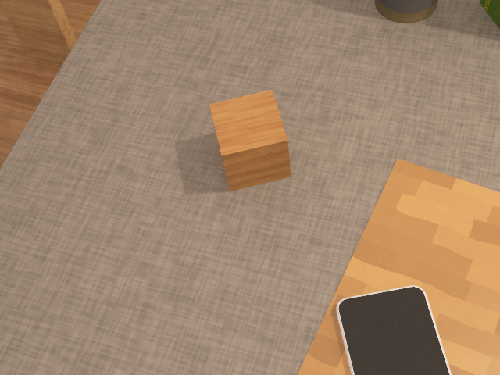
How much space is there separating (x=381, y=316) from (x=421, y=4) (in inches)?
13.38

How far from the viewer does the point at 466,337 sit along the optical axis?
0.568 metres

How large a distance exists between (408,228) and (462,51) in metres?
0.216

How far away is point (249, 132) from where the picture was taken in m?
0.626

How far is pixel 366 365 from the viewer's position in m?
0.556

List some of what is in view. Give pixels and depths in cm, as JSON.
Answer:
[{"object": "block", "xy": [251, 140], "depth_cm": 62.1}]

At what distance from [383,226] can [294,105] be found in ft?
0.527

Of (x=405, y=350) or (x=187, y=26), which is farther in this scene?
(x=187, y=26)

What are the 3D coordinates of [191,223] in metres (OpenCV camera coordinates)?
(-0.053, 0.033, 0.651)

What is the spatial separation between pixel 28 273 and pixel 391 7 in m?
0.448

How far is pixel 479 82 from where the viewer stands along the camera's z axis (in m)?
0.704

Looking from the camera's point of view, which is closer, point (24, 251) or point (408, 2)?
point (24, 251)

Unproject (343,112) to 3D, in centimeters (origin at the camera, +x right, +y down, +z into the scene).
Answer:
(9.2, -7.3, 70.1)

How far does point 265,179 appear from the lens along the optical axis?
66.1 cm

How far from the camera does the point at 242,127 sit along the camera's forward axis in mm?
629

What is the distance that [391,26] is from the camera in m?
0.754

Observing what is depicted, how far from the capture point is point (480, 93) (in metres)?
0.697

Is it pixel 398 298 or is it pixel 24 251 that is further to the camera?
pixel 24 251
